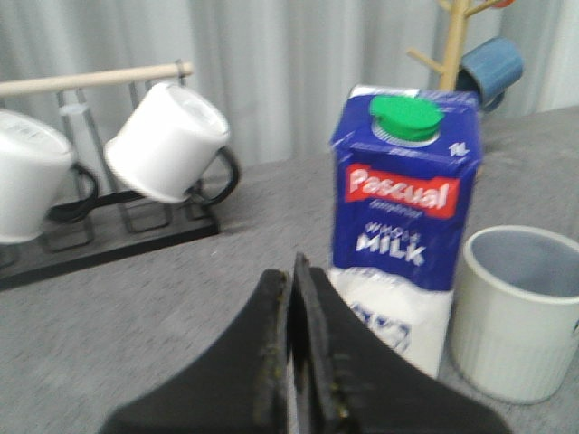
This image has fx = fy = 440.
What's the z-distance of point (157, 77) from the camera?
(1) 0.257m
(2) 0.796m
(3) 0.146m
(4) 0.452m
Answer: (4) 0.452m
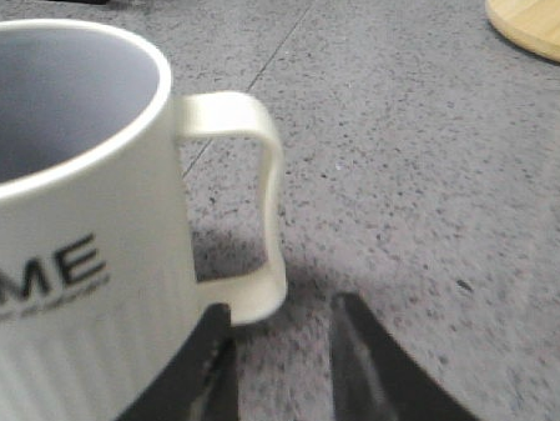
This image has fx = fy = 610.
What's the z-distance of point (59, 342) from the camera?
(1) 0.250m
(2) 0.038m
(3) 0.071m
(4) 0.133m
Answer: (4) 0.133m
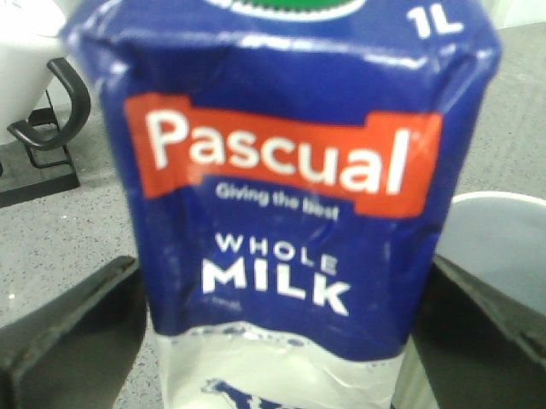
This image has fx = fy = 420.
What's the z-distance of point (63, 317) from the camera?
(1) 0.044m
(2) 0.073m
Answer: (2) 0.073m
